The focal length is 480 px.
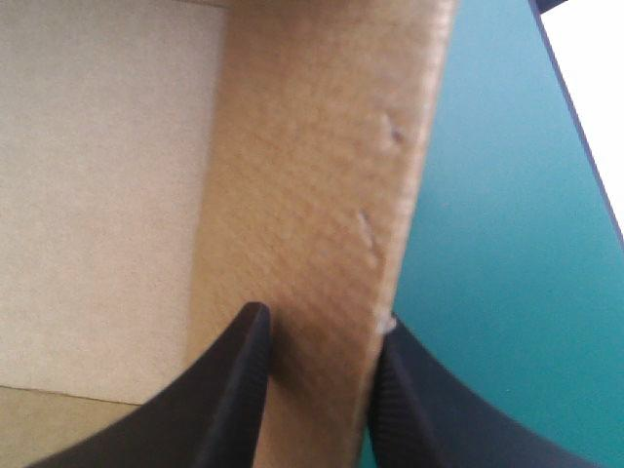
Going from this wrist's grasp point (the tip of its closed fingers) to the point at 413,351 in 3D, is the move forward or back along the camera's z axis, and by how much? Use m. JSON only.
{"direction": "back", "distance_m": 0.029}

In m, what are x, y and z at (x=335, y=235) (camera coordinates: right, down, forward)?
(0.006, 0.005, 0.108)

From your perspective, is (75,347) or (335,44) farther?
(75,347)

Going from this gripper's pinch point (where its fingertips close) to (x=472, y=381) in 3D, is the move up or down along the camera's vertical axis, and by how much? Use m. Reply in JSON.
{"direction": "down", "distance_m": 0.042}

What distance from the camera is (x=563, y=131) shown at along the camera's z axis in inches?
7.36

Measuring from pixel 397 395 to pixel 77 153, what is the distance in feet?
0.525

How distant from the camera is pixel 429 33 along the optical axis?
0.281ft

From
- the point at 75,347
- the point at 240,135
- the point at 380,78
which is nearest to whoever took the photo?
the point at 380,78

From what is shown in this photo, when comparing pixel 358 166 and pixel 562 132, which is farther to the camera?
pixel 562 132

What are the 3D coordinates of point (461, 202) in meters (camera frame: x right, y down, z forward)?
(0.061, -0.004, 0.195)

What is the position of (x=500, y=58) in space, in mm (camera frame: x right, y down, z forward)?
(71, -57, 182)

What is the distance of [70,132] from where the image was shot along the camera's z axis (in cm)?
18.9

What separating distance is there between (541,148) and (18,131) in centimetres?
20.4

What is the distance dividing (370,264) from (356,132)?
0.028m

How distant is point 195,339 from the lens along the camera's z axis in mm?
196

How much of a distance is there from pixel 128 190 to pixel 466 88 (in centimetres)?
13.8

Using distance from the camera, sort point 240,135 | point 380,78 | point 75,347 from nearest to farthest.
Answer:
point 380,78, point 240,135, point 75,347

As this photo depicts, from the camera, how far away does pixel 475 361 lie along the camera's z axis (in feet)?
0.689

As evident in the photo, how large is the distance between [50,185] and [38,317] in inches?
2.31

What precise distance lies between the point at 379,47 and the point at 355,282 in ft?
0.158

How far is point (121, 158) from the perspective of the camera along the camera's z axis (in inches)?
7.50

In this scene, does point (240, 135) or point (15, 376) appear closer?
point (240, 135)

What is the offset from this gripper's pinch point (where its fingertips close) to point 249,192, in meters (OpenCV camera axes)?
(-0.021, -0.038, 0.029)

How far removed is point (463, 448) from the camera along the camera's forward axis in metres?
0.064

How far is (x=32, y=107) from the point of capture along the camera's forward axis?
18.7cm

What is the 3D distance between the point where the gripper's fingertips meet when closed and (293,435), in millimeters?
25

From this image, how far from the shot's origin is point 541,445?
0.065 m
